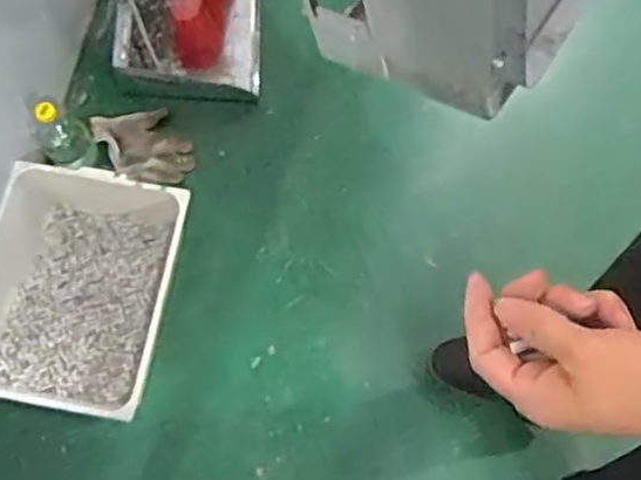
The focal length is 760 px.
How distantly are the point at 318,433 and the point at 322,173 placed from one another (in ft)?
1.416

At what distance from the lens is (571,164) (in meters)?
1.361

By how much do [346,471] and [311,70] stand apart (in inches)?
26.39

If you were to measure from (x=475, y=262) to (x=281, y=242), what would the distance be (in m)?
0.335

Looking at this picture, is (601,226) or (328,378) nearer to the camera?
(328,378)

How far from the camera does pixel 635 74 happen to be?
1399mm

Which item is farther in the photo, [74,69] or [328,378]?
[74,69]

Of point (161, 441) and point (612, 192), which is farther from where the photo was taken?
point (612, 192)

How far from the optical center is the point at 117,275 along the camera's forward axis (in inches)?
48.35

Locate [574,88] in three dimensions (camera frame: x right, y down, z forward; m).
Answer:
(0.465, -0.278, 1.385)

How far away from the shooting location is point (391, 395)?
3.889 feet

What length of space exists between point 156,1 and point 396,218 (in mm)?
590

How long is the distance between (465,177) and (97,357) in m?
0.692

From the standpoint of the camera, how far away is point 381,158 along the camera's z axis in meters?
1.312

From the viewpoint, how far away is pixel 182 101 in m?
1.339

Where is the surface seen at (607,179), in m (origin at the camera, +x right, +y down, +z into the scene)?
(0.517, -0.109, 1.363)

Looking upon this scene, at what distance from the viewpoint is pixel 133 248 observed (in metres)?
1.240

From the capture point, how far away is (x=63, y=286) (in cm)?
121.9

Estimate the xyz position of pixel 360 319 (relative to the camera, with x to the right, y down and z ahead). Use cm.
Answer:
(6.5, 12.9, 123.1)

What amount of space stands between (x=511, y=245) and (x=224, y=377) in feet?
1.796

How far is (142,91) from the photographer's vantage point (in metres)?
1.326
